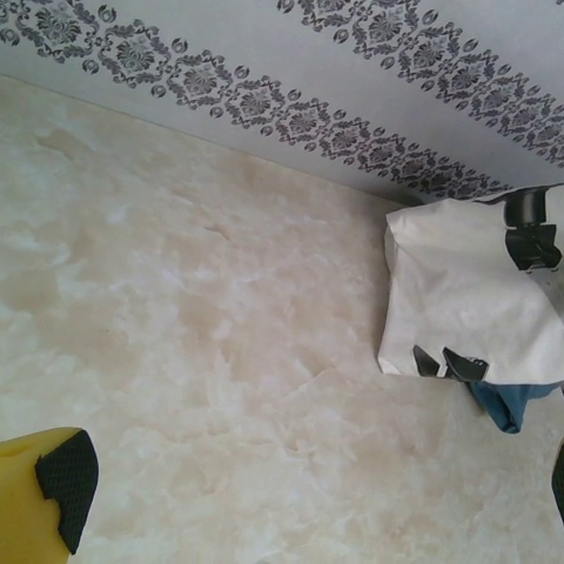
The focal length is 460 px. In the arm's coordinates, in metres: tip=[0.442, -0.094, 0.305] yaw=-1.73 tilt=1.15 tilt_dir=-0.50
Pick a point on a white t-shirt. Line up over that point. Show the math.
White t-shirt: pixel (469, 295)
Where the gripper would land: (45, 537)
Offset right in the image ≈ 0.310 m
Offset up in the image ≈ 0.235 m
Image right, in the arm's axes = (cos(yaw), sin(yaw)) = (cos(-1.73), sin(-1.73)) = (-0.159, -0.987)
Image up, in the arm's axes = (-sin(yaw), cos(yaw)) = (0.987, -0.159)
Move = offset right · image right + offset up · image up = 0.310 · (-0.159, -0.987) + 0.235 · (0.987, -0.159) = (0.183, -0.343) m
Goal = tip + move = (0.442, -0.094) + (0.183, -0.343) = (0.625, -0.437) m
Length of the move = √(0.183² + (-0.343)²) = 0.389 m
Lined up already (within 0.02 m)? 0.389 ≥ 0.02, so no
